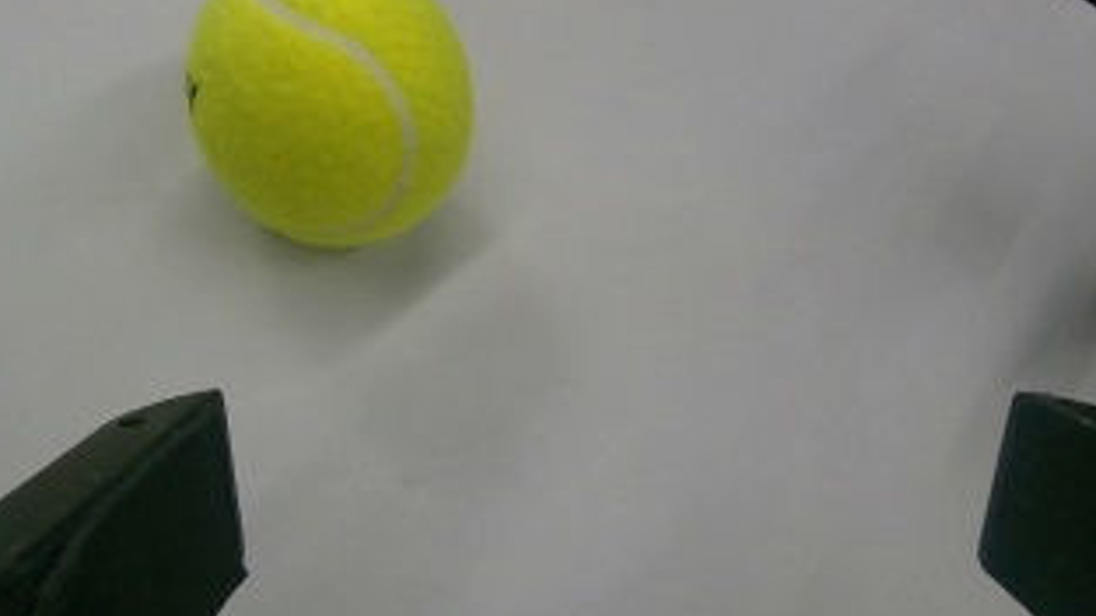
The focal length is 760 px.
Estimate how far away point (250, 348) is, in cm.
18.7
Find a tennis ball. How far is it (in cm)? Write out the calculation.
Pixel: (330, 82)
Opposite edges: (190, 117), (470, 117)
Span in pixels = 470 - 190 = 280 px
Real span ≈ 6.0 cm
Depth = focal length × real span / span in pixels = 760 × 6.0 / 280 = 16.3 cm
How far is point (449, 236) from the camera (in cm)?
21.5
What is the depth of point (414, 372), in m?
0.20
